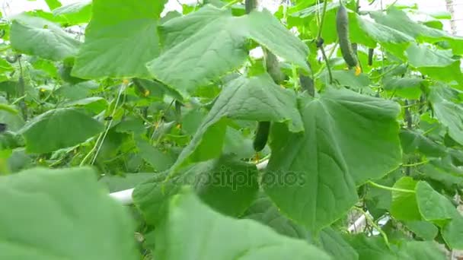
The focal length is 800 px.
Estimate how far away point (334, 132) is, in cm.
143.8
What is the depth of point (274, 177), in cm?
138.9
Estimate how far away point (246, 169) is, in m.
1.476
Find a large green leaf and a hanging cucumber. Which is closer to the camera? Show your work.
Large green leaf: at (218, 45), depth ≈ 125.6 cm
Hanging cucumber: at (345, 36), depth ≈ 157.6 cm
Depths: 125.6 < 157.6
Answer: large green leaf
